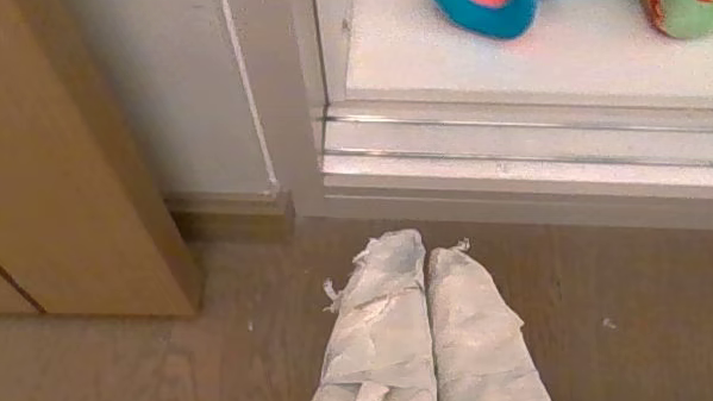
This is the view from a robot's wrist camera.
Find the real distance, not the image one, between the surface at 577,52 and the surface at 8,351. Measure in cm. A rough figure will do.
69 centimetres.

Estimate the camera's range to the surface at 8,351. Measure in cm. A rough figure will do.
80 centimetres.

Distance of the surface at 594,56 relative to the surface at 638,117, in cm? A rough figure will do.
8 centimetres.

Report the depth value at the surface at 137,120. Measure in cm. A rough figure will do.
70 centimetres.

